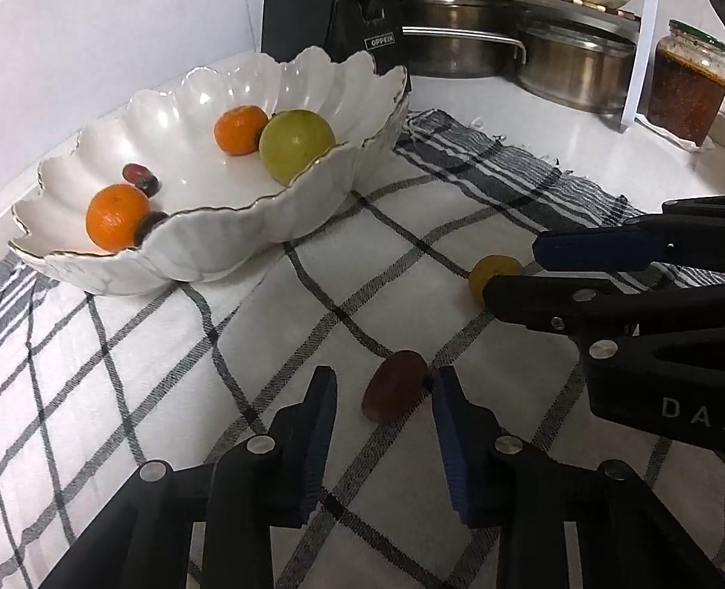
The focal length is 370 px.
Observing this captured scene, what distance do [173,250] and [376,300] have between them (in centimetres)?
9.3

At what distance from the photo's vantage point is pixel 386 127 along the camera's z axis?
16.0cm

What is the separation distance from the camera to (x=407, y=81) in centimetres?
21.1

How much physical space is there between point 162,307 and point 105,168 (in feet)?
0.563

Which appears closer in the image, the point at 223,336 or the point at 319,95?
the point at 223,336

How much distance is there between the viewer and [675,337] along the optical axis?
0.190ft

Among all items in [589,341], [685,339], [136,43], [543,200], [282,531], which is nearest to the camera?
[685,339]

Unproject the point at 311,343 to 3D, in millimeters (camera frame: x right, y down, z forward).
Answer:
(-22, 22, 160)

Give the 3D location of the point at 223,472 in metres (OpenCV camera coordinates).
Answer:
(-0.029, 0.037, 0.067)

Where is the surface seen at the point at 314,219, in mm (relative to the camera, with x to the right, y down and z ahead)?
(-23, -35, 171)

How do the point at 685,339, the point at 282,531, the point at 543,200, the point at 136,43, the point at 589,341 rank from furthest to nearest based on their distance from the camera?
the point at 136,43
the point at 543,200
the point at 282,531
the point at 589,341
the point at 685,339

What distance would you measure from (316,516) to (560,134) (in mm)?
347

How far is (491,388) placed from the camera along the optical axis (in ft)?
0.450

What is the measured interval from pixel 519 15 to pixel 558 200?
0.273 m

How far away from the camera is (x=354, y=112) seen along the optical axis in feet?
0.796

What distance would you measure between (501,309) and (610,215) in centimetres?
14.3

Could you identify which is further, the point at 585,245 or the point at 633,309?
the point at 585,245

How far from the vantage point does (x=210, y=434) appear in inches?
5.31

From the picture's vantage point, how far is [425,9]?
325mm

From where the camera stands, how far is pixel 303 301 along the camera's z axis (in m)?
0.176

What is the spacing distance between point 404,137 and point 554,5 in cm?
22.0

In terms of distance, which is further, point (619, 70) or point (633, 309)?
point (619, 70)

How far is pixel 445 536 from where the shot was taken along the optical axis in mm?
103
